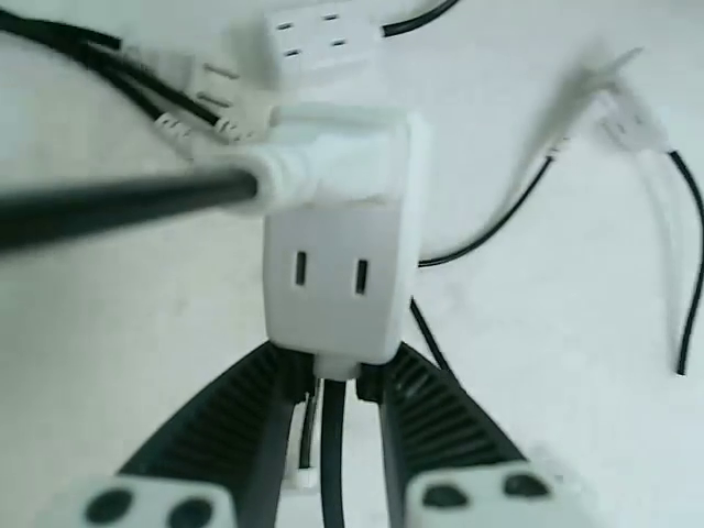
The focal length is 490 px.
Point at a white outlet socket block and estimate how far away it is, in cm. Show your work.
Position in the image: (319, 41)
Opposite edges: (269, 52), (381, 32)
Apparent size = √((381 - 269)² + (52 - 32)²) = 114 px
Actual size ≈ 5.3 cm
Depth = focal length × actual size / apparent size = 490 × 5.3 / 114 = 22.8 cm
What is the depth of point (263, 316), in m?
0.223
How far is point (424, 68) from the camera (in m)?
0.241
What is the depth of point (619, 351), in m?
0.262
